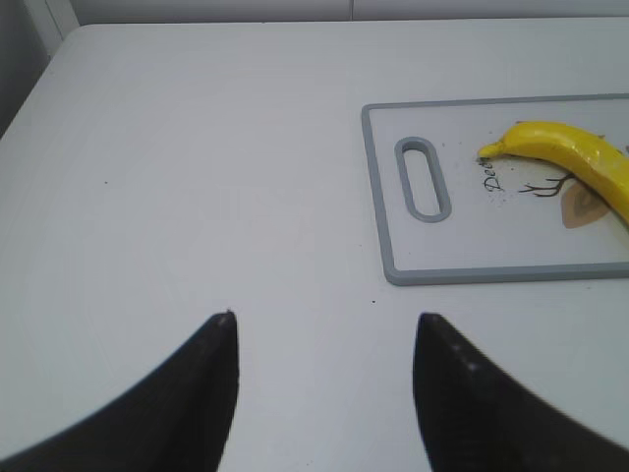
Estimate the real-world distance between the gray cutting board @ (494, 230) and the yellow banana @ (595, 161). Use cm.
about 10.9 centimeters
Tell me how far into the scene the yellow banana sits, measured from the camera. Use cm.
about 42.6 centimeters
